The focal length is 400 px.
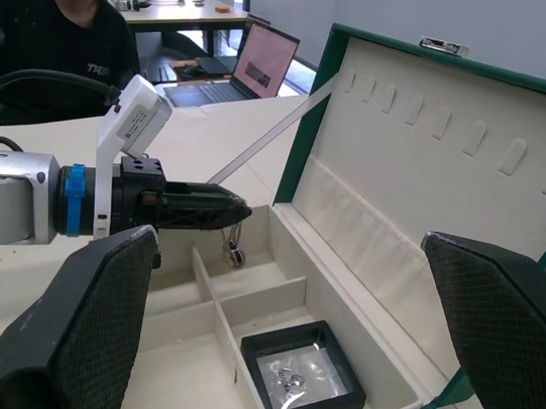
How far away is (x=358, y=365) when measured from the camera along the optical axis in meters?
0.267

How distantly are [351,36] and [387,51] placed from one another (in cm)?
4.4

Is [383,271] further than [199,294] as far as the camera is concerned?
No

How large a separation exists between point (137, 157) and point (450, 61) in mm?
198

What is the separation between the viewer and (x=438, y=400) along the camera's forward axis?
0.691 feet

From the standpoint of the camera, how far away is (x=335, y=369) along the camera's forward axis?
280 mm

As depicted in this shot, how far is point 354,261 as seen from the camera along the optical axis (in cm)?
30.9

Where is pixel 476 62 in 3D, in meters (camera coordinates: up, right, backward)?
(0.077, 0.110, -0.218)

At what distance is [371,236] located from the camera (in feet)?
0.983

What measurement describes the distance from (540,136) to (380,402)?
0.179 metres

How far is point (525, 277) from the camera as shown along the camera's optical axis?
2.87 inches

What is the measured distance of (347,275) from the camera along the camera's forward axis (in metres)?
0.306

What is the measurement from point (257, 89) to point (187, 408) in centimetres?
102.8

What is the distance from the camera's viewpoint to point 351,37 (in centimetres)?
32.3

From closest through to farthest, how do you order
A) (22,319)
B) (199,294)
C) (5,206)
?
(22,319) → (5,206) → (199,294)

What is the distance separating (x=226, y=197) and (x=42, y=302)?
0.775 feet

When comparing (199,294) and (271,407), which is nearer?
(271,407)

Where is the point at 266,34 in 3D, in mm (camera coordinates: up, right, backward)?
(500, -19, -1174)

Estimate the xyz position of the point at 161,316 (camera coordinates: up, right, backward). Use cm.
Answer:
(-8.1, -8.0, -28.2)

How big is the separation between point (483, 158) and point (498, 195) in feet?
0.074

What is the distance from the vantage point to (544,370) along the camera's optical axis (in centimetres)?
6.4

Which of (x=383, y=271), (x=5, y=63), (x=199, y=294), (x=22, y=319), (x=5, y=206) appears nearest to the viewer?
(x=22, y=319)
